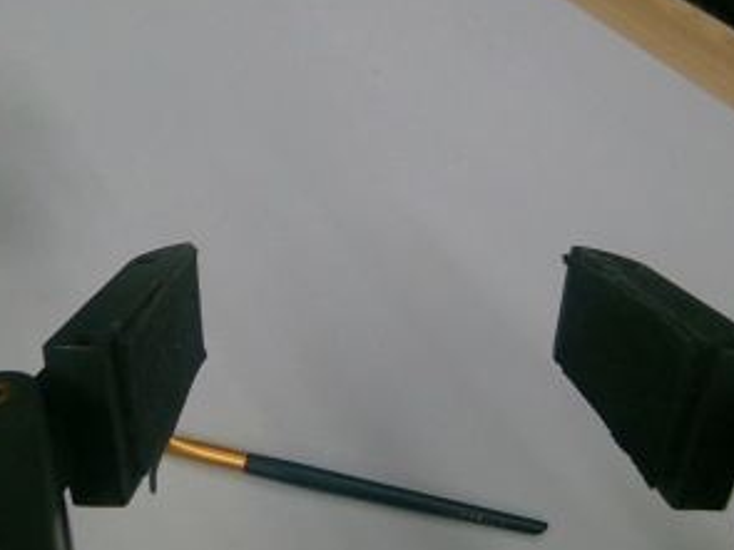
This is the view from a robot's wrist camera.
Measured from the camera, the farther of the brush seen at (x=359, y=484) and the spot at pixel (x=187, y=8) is the spot at pixel (x=187, y=8).
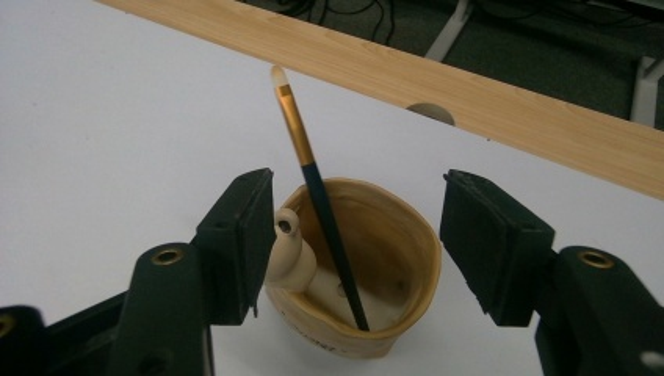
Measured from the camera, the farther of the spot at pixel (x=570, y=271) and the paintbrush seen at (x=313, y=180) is the paintbrush seen at (x=313, y=180).
